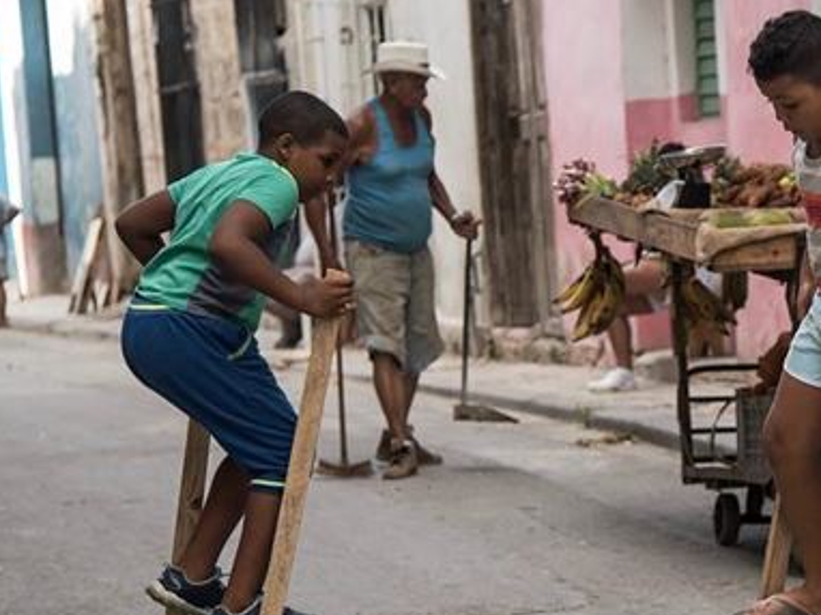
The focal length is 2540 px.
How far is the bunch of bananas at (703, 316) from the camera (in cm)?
1041.4
